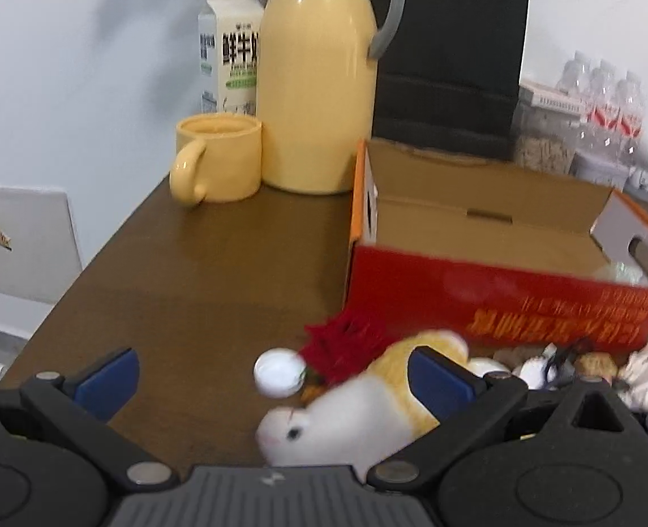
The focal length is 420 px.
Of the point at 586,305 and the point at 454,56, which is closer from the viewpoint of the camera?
the point at 586,305

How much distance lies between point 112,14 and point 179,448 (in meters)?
0.726

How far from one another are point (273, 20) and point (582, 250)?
43.1cm

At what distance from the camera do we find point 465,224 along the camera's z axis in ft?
1.482

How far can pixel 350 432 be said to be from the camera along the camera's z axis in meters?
0.168

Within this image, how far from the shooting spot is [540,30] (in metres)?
0.580

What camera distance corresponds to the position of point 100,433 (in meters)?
0.068

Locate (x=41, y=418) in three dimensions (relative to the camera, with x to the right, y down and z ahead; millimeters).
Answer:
(-57, 33, 69)

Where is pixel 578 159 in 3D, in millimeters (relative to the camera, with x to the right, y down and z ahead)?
(420, -162, 587)

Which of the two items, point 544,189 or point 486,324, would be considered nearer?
point 486,324

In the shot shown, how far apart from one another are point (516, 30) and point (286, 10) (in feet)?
1.095

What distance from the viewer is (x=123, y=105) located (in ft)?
2.237

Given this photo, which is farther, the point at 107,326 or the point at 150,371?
the point at 107,326

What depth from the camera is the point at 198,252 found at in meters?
0.363

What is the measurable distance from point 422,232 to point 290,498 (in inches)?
15.36

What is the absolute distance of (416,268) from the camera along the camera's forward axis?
0.256 metres

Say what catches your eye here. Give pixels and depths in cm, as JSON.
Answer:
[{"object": "red artificial flower", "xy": [348, 341], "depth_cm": 23.9}, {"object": "plush hamster", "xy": [367, 400], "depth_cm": 18.2}, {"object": "small white cap", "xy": [278, 369], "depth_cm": 24.2}]

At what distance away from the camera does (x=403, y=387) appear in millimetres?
186
